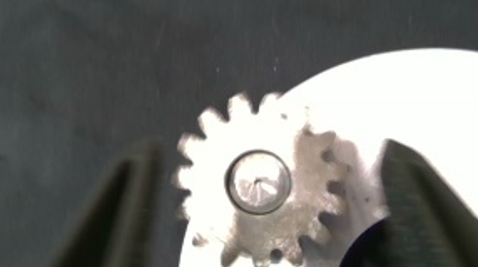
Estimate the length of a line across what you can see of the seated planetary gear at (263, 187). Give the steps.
True span ≈ 3.6 cm
Endpoints: (199, 136), (327, 239)
Apparent span = sqrt((327 - 199)^2 + (239 - 136)^2) = 164 px
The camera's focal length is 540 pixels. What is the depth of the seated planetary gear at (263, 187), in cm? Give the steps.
Distance from the camera = focal length * true span / apparent span = 540 * 3.6 / 164 = 11.9 cm
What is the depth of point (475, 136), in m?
0.14
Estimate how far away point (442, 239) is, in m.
0.09
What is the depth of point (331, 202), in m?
0.12
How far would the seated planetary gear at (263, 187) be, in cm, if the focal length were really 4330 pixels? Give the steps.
Distance from the camera = focal length * true span / apparent span = 4330 * 3.6 / 164 = 95.0 cm
